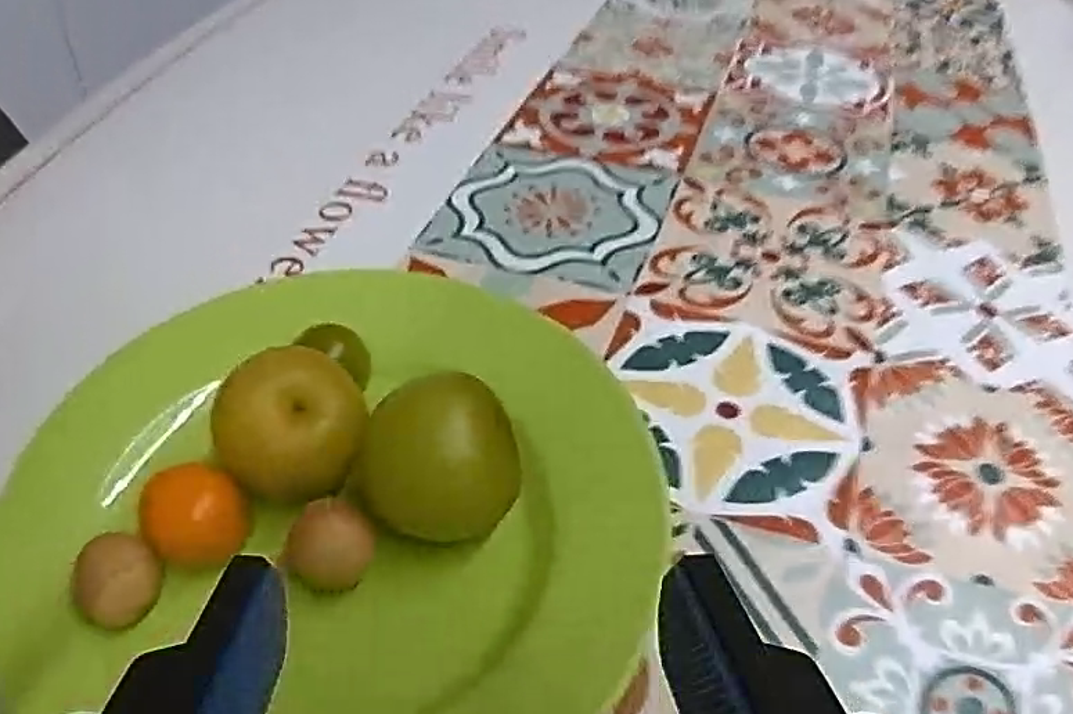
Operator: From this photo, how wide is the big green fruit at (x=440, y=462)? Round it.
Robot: 4cm
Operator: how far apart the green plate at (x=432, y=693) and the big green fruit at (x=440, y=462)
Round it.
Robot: 6cm
